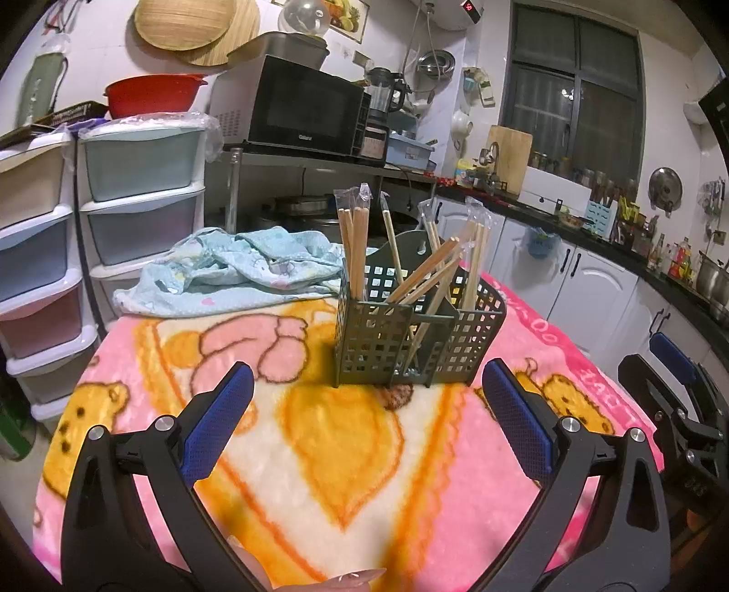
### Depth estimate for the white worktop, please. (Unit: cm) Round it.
I can't tell, because I don't see any white worktop.

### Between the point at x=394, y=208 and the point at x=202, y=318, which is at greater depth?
The point at x=394, y=208 is the more distant one.

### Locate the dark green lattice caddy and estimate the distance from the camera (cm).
x=417, y=339, 28 centimetres

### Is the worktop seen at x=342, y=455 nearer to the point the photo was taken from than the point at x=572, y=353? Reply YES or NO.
YES

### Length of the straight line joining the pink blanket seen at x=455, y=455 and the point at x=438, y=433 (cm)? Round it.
Around 3 centimetres.

